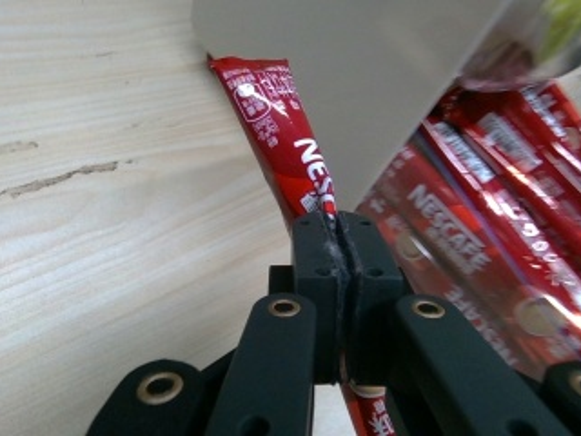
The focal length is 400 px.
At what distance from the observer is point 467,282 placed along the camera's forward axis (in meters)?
0.155

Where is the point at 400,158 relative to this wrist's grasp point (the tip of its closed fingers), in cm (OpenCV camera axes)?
(3.4, -3.2, 4.8)

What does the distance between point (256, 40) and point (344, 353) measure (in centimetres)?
16.3

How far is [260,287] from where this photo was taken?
0.605ft

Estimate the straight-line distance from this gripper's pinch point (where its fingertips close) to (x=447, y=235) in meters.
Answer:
0.065

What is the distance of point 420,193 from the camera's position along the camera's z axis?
0.518ft

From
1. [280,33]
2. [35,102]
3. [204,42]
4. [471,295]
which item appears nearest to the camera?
[471,295]

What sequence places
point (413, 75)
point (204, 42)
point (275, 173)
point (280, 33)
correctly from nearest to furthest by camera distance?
point (275, 173)
point (413, 75)
point (280, 33)
point (204, 42)

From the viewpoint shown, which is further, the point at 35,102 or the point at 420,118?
the point at 35,102

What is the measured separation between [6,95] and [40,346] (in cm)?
13.2

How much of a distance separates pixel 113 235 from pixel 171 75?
11.5cm

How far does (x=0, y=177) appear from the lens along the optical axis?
17.7 centimetres

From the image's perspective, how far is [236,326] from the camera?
0.172m

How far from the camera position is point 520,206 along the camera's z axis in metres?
0.159

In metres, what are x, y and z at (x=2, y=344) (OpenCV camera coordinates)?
(-0.105, 0.046, 0.144)

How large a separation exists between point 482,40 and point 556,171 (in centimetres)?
10.1

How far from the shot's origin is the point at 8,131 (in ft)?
0.623

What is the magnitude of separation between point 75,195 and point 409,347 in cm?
17.1

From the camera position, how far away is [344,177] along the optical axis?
182 millimetres

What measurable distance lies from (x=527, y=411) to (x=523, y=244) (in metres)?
0.118

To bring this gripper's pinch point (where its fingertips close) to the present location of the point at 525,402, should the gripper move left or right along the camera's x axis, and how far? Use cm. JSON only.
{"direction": "right", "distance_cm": 1.9}

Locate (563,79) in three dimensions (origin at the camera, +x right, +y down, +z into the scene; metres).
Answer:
(0.292, -0.149, 0.414)

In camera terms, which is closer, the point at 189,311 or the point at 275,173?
the point at 275,173

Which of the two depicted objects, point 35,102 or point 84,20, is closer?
point 35,102

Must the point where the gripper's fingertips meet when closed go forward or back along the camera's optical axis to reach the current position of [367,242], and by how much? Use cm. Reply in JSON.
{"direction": "back", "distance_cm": 2.3}

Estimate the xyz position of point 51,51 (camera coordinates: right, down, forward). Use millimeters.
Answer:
(-136, -94, 224)

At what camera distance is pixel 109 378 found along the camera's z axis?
148 millimetres
